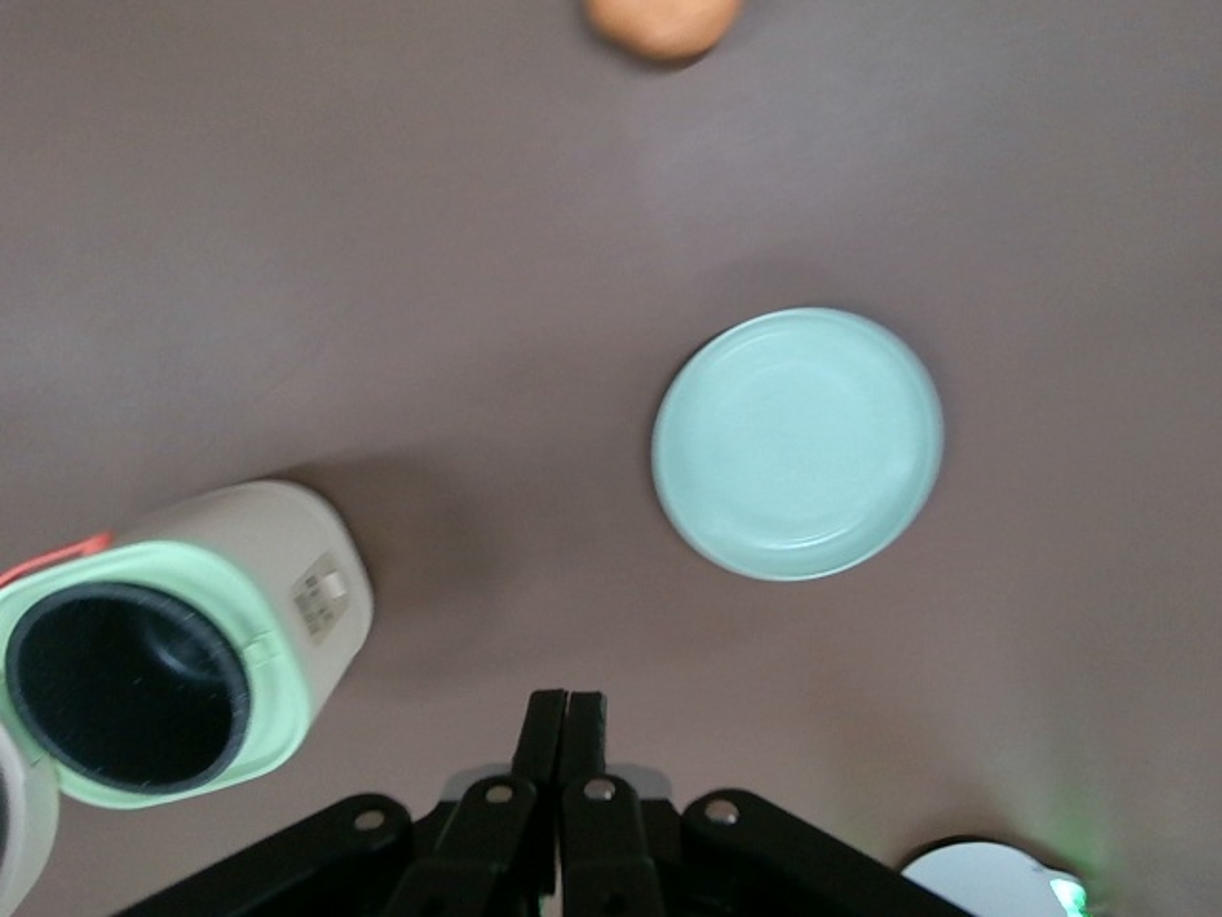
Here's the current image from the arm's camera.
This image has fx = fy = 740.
Judging by the image, how wide do you think the pale green plate is? 208 millimetres.
Camera-to-small grey button panel range? 495 millimetres.
How far are the small grey button panel seen at (325, 597) and the pale green plate seen at (797, 442) from each other? 348 millimetres.
